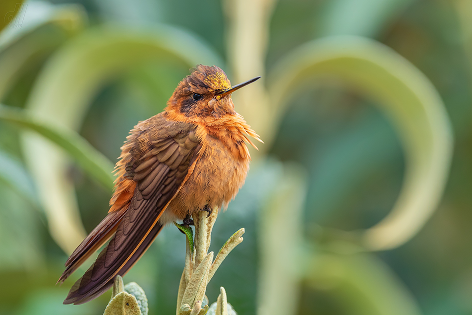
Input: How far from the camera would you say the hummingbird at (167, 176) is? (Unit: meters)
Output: 0.237
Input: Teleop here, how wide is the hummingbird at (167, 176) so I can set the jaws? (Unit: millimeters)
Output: 38
